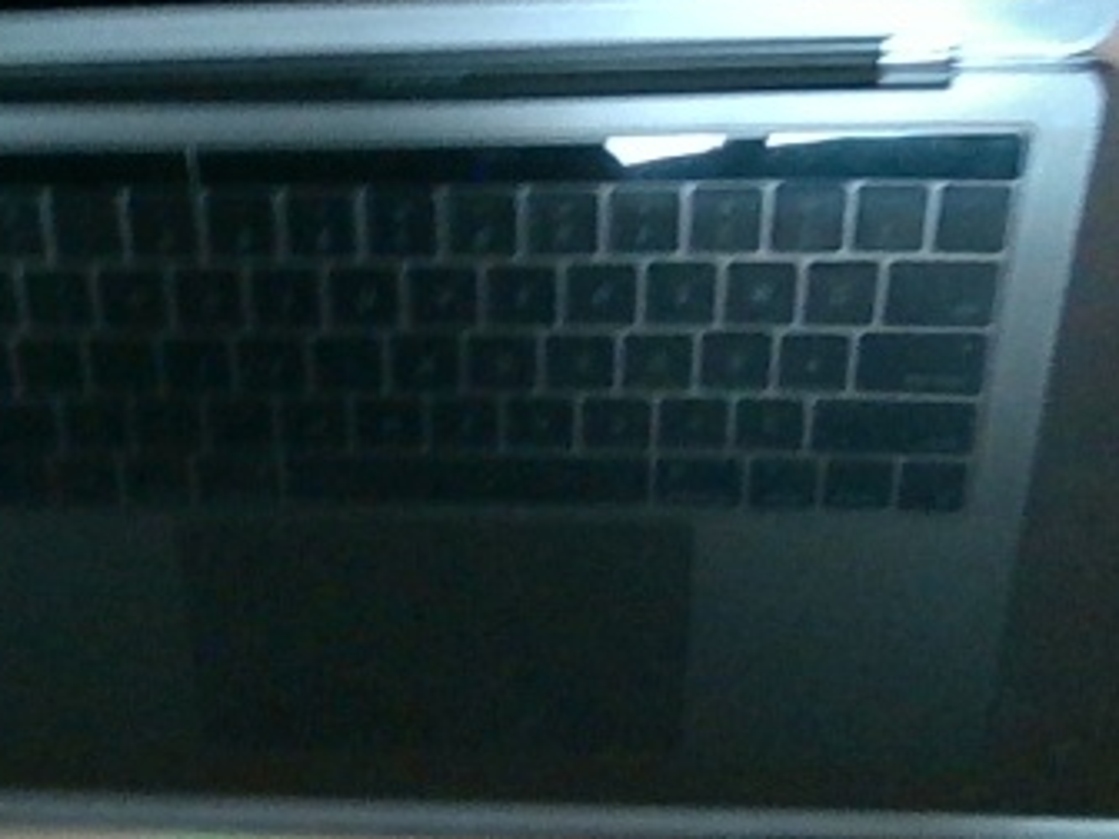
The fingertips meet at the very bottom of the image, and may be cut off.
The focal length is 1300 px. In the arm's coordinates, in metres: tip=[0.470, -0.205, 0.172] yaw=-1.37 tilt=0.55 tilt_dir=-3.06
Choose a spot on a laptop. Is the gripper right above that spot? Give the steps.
Laptop: at (431, 18)
Going straight down, the gripper lands at: (392, 151)
Gap right in the image ~ 0.009 m
Gap up in the image ~ 0.033 m
Image right, in the arm's axes = (cos(yaw), sin(yaw)) = (cos(-1.37), sin(-1.37)) = (0.199, -0.980)
Image up, in the arm's axes = (-sin(yaw), cos(yaw)) = (0.980, 0.199)
Move = gap right * image right + gap up * image up = 0.009 * (0.199, -0.980) + 0.033 * (0.980, 0.199) = (0.034, -0.002) m
Goal = tip + move = (0.470, -0.205) + (0.034, -0.002) = (0.504, -0.207) m
Length of the move = sqrt(0.034**2 + (-0.002)**2) = 0.034 m
Lined up (within 0.02 m)? 0.034 >= 0.02, so no
